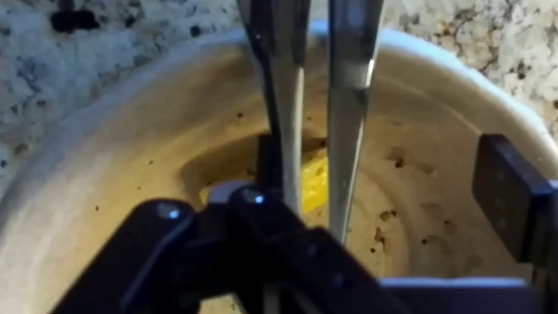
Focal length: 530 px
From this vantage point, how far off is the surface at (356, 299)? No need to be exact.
8 cm

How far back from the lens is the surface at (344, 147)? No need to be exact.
17 cm

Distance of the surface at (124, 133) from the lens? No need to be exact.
17 cm

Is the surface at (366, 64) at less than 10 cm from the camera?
no

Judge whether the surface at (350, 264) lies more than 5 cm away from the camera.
yes

